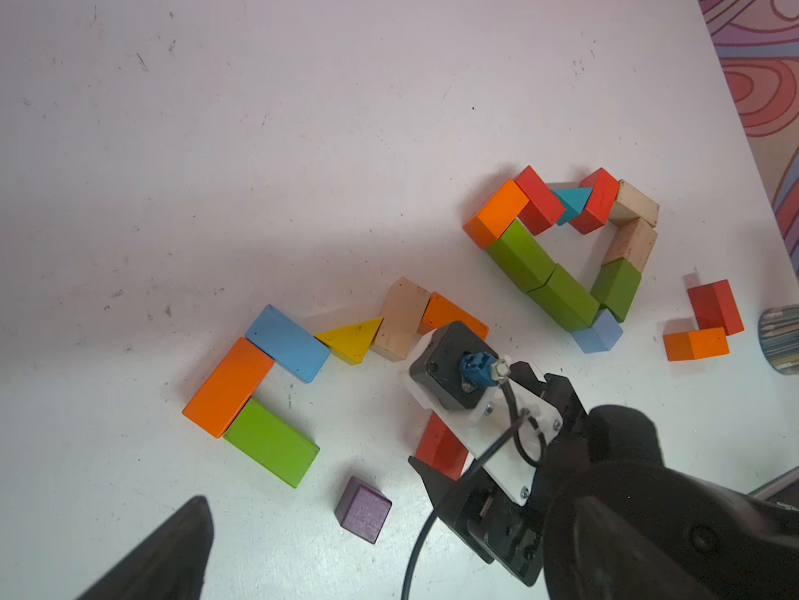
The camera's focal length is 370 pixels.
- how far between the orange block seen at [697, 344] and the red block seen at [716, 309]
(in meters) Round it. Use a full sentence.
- The segment joining the orange block seen at [697, 344] and the red block seen at [716, 309] has a length of 0.07 m.
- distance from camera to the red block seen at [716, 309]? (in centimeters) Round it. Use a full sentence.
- Seen from the camera, the red block seen at [716, 309] lies at a depth of 43 cm.
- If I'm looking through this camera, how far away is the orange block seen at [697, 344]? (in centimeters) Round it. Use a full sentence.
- In camera coordinates, the orange block seen at [697, 344] has a depth of 40 cm.
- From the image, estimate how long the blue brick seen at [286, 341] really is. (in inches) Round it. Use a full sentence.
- At its longest, the blue brick seen at [286, 341] measures roughly 2 in.
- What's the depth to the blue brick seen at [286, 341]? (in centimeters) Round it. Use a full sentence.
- The blue brick seen at [286, 341] appears at a camera distance of 27 cm.
